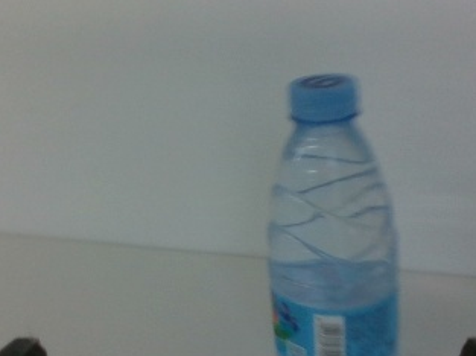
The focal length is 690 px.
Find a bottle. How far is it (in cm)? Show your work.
Position in the image: (330, 225)
Edge pixels: (268, 239), (396, 239)
Size in the image = 396 - 268 = 128 px
Real size ~ 6.2 cm
Distance = focal length * real size / size in the image = 690 * 6.2 / 128 = 33.4 cm
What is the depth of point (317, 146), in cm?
31.2
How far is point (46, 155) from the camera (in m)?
0.540
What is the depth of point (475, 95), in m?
0.415
